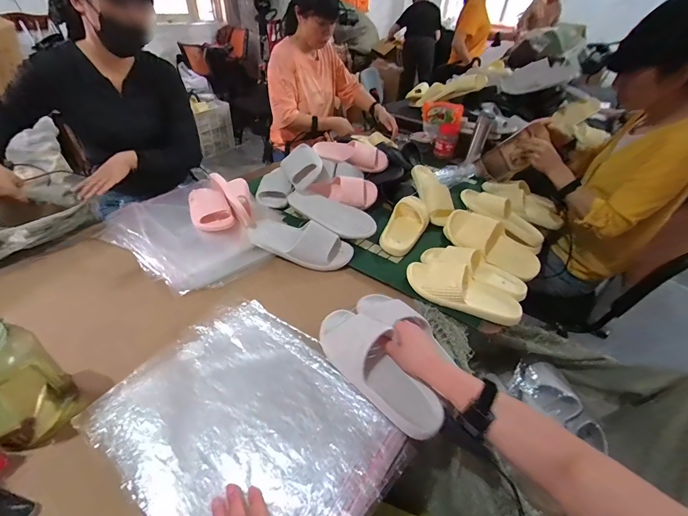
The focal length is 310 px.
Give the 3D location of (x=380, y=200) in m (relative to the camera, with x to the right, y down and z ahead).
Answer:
(0.127, -0.198, 1.088)

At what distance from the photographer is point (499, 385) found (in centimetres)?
80.0

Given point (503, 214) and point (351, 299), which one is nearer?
point (351, 299)

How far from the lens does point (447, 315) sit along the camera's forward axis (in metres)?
0.701

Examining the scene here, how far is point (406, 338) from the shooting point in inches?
21.57

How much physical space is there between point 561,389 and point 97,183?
135.9 cm

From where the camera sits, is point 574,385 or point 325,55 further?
point 325,55

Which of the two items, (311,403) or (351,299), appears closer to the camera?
(311,403)

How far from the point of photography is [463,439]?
480 mm

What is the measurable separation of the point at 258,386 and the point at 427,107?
5.080 ft

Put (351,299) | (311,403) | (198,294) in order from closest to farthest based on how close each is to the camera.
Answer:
(311,403)
(198,294)
(351,299)

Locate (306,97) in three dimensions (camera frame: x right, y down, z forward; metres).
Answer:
(-0.180, -0.763, 1.494)

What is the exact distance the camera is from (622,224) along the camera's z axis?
917 millimetres

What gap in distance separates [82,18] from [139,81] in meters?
0.188

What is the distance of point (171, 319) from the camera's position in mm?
653

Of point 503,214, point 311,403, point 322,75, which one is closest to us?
point 311,403

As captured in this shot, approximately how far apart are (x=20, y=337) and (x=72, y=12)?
35.07 inches

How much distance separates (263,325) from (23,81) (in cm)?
105.7

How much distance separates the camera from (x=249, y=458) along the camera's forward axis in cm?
46.3

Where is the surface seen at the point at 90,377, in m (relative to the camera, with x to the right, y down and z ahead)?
(-0.438, 0.206, 0.543)

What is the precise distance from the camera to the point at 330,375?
570 millimetres

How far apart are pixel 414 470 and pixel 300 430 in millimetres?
298

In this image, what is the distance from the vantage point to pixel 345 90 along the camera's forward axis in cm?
169.7
